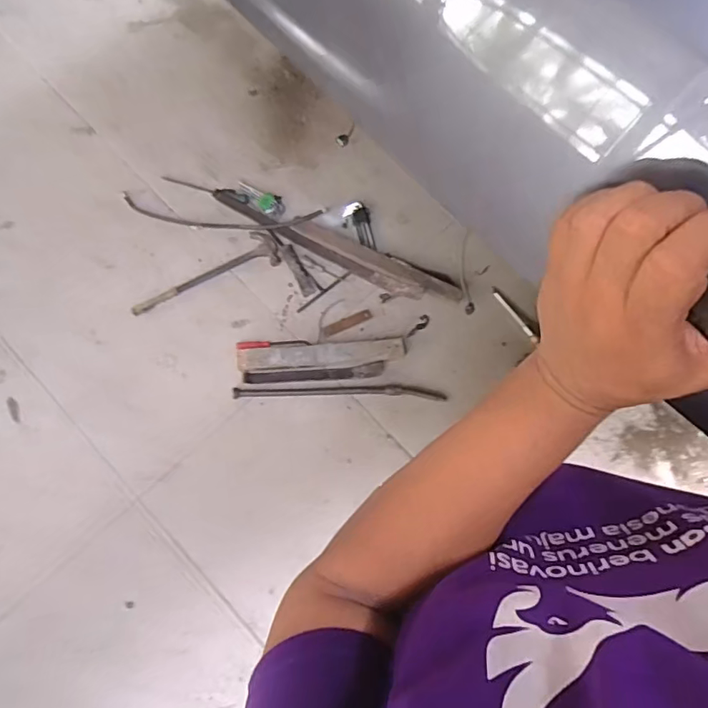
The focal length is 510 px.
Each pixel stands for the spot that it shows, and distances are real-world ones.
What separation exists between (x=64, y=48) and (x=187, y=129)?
517mm

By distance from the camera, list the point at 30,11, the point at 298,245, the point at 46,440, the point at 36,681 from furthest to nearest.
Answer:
the point at 30,11 > the point at 298,245 > the point at 46,440 > the point at 36,681

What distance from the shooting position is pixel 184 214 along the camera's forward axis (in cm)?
157.2

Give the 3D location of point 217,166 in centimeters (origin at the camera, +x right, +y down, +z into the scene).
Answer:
(-42.2, -57.5, 160.8)

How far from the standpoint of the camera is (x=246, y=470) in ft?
4.371

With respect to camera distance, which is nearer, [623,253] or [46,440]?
[623,253]

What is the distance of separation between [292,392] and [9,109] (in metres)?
1.322

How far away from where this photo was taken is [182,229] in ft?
5.078

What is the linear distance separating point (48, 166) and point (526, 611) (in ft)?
6.032

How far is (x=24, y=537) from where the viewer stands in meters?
1.195

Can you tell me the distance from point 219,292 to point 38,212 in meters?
0.612

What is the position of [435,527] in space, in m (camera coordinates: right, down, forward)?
(0.051, 0.109, 0.312)

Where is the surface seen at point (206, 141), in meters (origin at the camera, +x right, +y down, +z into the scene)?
(-0.464, -0.659, 1.634)

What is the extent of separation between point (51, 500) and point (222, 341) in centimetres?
58.9

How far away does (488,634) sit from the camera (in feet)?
0.795

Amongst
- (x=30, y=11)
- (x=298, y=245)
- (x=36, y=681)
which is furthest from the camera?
(x=30, y=11)

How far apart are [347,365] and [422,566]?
1097mm

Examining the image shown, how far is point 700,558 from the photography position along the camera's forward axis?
27.4cm

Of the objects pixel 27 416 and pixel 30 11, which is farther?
pixel 30 11

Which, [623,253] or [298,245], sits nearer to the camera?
[623,253]

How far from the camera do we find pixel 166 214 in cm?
156.7

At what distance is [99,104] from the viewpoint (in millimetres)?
1660

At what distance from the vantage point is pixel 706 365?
0.260 metres
